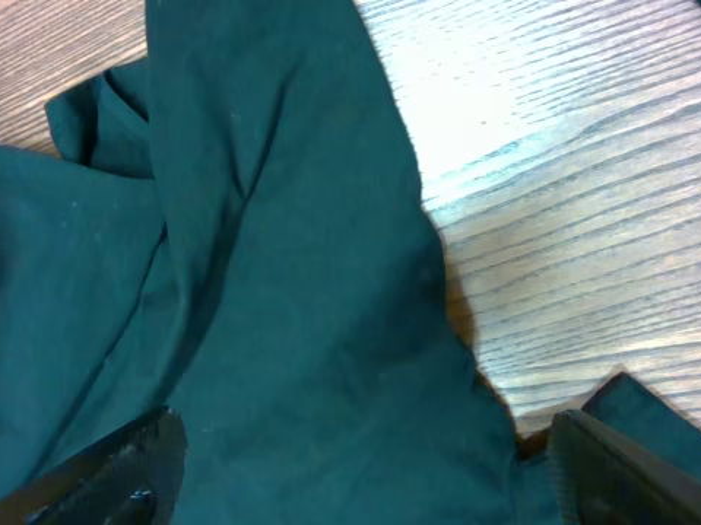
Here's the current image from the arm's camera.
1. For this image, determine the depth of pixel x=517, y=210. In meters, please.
Estimated at 0.245m.
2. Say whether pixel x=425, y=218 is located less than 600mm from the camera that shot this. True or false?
true
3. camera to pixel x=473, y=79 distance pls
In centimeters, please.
That's 24.0cm.
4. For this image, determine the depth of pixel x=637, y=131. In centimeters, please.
It's 22.6cm away.
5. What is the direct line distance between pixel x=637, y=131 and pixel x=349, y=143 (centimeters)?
Somewhere around 14.5cm.
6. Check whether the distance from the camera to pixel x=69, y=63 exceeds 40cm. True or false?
false
